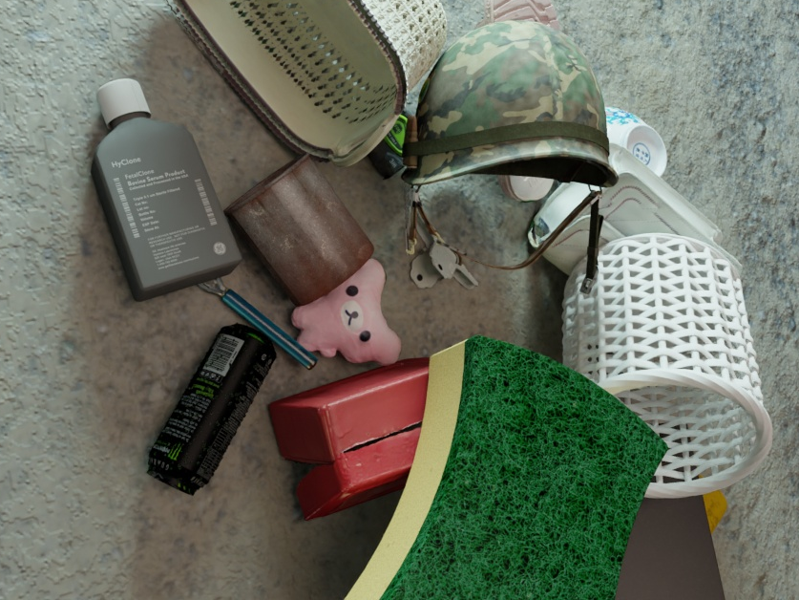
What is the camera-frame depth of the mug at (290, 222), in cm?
77.4
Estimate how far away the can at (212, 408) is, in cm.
71.5
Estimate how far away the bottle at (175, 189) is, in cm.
71.2
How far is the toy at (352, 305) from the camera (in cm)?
79.2
